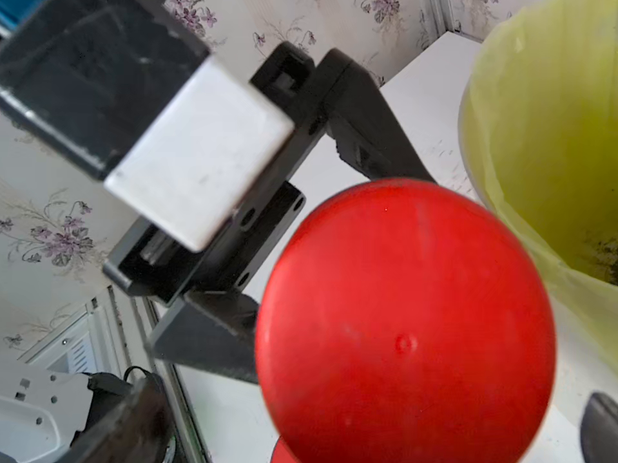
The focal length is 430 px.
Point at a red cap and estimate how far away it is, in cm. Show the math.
Pixel: (406, 321)
Edge pixels: (269, 280), (542, 416)
Apparent span = √((542 − 269)² + (416 − 280)²) = 305 px
Real span ≈ 6.4 cm
Depth = focal length × real span ÷ apparent span = 430 × 6.4 ÷ 305 = 9.0 cm
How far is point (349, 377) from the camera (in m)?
0.090
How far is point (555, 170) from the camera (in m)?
0.386
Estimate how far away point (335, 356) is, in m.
0.091
